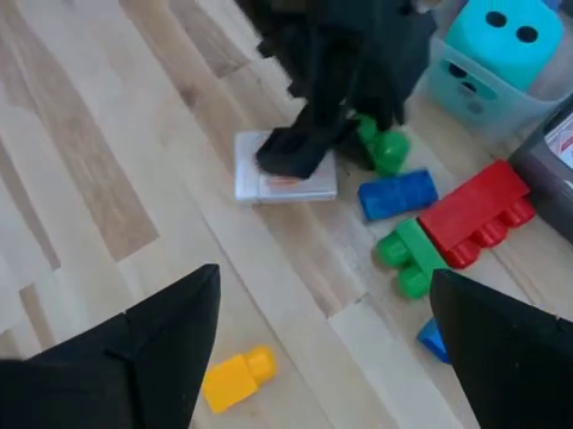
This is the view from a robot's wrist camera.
If you cut out the red brick at (475, 215) and the green brick at (387, 150) and pasted them in a row reversing their left-to-right order, which would be leftmost, the red brick at (475, 215) or the green brick at (387, 150)?
Answer: The red brick.
Which piece, left or right, would the green brick at (387, 150) land in if the picture were sliced top to bottom at a point between the green brick at (387, 150) and the teal die at (505, 35)?
Answer: Left.
If the robot must leave behind whichever item appears nearer the bottom of the photo, which of the teal die at (505, 35) or the green brick at (387, 150) does it take?
Answer: The teal die.
Shifting the gripper to the camera's left: is that moving closer to the teal die at (505, 35)?
Answer: No.
Where would you grab the red brick at (475, 215), its left or right side, to pull it out toward the nearest side edge of the image?
Answer: Right.
